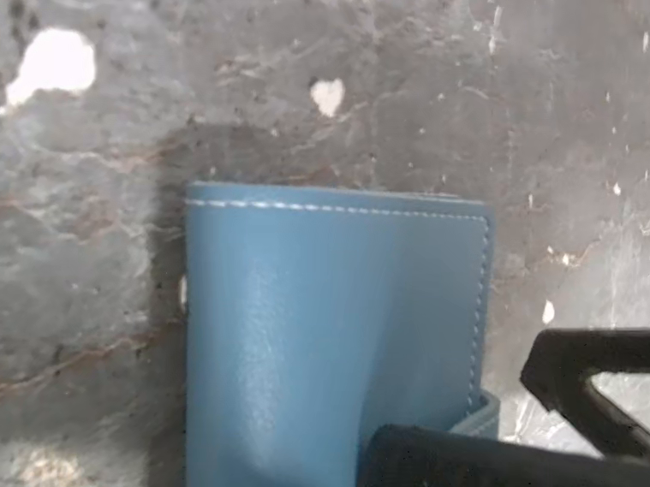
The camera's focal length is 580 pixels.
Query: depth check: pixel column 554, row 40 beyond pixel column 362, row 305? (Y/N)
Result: Y
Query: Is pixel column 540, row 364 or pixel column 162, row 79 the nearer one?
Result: Pixel column 162, row 79
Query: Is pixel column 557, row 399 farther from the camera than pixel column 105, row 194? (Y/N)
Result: Y
